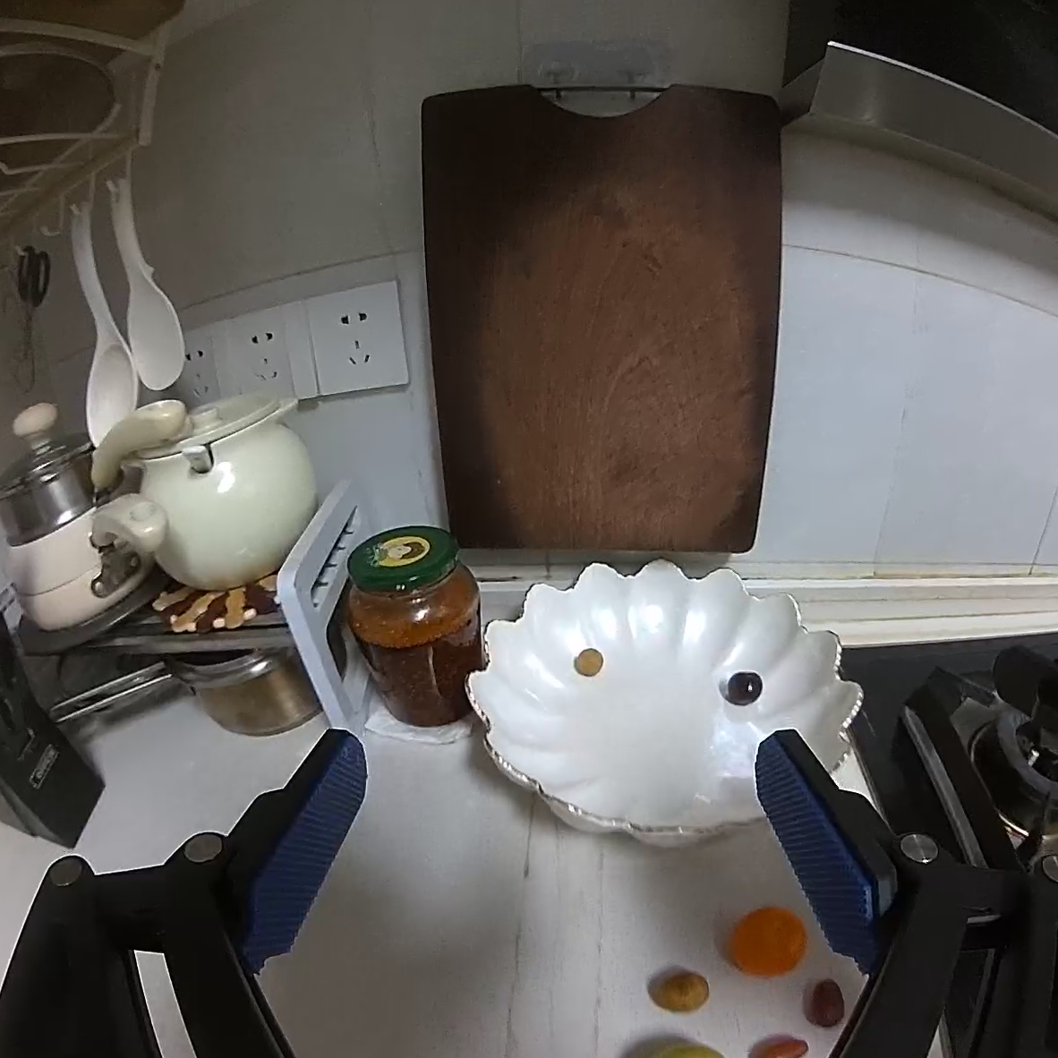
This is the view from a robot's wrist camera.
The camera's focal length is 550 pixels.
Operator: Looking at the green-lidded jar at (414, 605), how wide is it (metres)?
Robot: 0.096 m
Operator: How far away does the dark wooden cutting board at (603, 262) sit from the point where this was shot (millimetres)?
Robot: 352 mm
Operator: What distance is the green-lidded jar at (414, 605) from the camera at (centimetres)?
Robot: 37.7 cm
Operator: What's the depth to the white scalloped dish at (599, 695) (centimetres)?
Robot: 45.7 cm
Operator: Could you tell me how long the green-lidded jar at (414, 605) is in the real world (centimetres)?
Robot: 16.0 cm
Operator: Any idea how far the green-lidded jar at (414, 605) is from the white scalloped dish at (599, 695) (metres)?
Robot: 0.175 m
